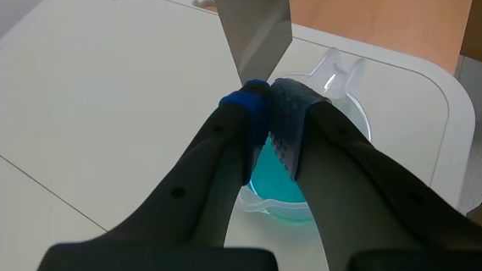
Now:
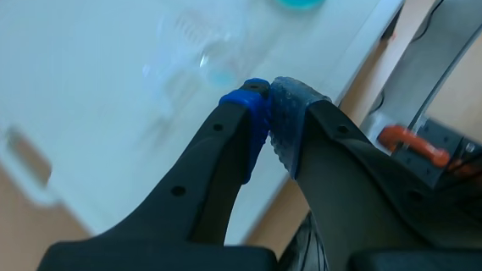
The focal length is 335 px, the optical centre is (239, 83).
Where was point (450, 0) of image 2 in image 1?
hidden
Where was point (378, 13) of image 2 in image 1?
hidden
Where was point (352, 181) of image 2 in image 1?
on the gripper
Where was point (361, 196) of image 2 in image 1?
on the gripper
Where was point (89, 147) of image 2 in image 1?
out of view
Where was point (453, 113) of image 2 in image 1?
out of view
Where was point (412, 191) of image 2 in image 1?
on the gripper
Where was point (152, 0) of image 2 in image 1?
[75, 190]
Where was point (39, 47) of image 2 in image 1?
out of view
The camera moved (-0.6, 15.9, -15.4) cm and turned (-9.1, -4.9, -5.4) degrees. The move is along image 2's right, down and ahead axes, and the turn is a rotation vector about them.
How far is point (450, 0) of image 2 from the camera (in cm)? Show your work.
Same point in image 1: hidden, so can't triangulate
Depth by eye ≈ 123.9 cm
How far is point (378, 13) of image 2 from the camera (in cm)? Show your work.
Same point in image 1: hidden, so can't triangulate
Depth by eye ≈ 40.8 cm
